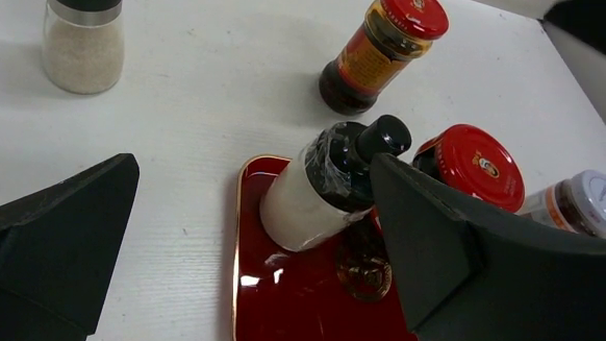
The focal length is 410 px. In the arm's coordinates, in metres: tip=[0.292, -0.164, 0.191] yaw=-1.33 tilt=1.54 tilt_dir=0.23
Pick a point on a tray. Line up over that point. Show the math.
Tray: at (295, 311)
Going straight down, the gripper lands at: (161, 287)
Error right in the image: about 0.101 m
Error up in the image: about -0.007 m
Image right, in the arm's axes = (cos(yaw), sin(yaw)) = (cos(-1.33), sin(-1.33)) = (0.238, -0.971)
Image up, in the arm's axes = (-sin(yaw), cos(yaw)) = (0.971, 0.238)
Move = error right * image right + error up * image up = 0.101 * (0.238, -0.971) + (-0.007) * (0.971, 0.238) = (0.017, -0.100) m
Goal = tip + move = (0.292, -0.164) + (0.017, -0.100) = (0.309, -0.264) m
Distance to move = sqrt(0.017^2 + (-0.100)^2) = 0.101 m
Lined up already (within 0.02 m)? 0.101 >= 0.02, so no
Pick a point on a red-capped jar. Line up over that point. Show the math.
Red-capped jar: at (403, 23)
Going straight down, the gripper lands at: (161, 287)
Error right in the image: about 0.143 m
Error up in the image: about 0.187 m
Image right, in the arm's axes = (cos(yaw), sin(yaw)) = (cos(-1.33), sin(-1.33)) = (0.238, -0.971)
Image up, in the arm's axes = (-sin(yaw), cos(yaw)) = (0.971, 0.238)
Move = error right * image right + error up * image up = 0.143 * (0.238, -0.971) + 0.187 * (0.971, 0.238) = (0.216, -0.094) m
Goal = tip + move = (0.292, -0.164) + (0.216, -0.094) = (0.508, -0.258) m
Distance to move = sqrt(0.216^2 + (-0.094)^2) = 0.236 m
Lined up already (within 0.02 m)? 0.236 >= 0.02, so no
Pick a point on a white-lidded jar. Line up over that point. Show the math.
White-lidded jar: at (572, 205)
Going straight down, the gripper lands at: (161, 287)
Error right in the image: about 0.347 m
Error up in the image: about 0.085 m
Image right, in the arm's axes = (cos(yaw), sin(yaw)) = (cos(-1.33), sin(-1.33)) = (0.238, -0.971)
Image up, in the arm's axes = (-sin(yaw), cos(yaw)) = (0.971, 0.238)
Move = error right * image right + error up * image up = 0.347 * (0.238, -0.971) + 0.085 * (0.971, 0.238) = (0.165, -0.317) m
Goal = tip + move = (0.292, -0.164) + (0.165, -0.317) = (0.457, -0.481) m
Distance to move = sqrt(0.165^2 + (-0.317)^2) = 0.357 m
Lined up already (within 0.02 m)? 0.357 >= 0.02, so no
